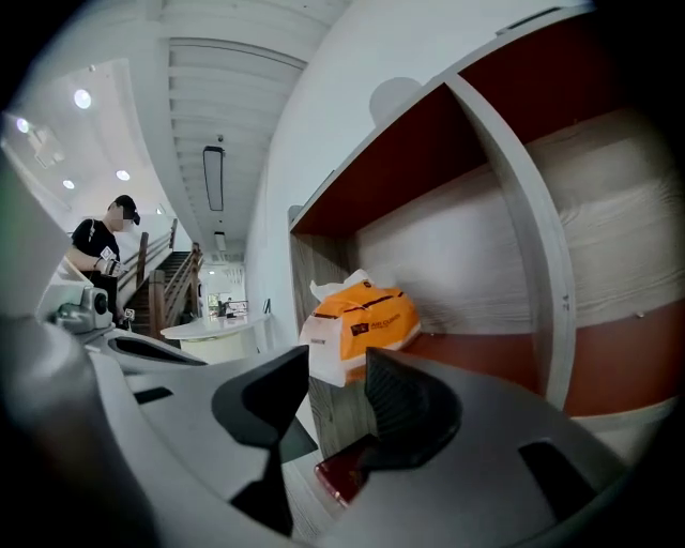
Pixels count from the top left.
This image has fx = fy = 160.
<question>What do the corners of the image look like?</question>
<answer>Dark, nearly black</answer>
<question>Estimate how far from the lens the pack located at (x=363, y=325) is.</question>
<answer>14.6cm</answer>
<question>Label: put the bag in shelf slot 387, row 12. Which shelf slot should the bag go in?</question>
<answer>Slot 387</answer>
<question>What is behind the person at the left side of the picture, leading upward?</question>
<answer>A staircase</answer>
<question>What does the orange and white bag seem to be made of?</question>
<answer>Plastic</answer>
<question>What's the camera depth reading for the spot at pixel (x=264, y=191)?</question>
<answer>143.4cm</answer>
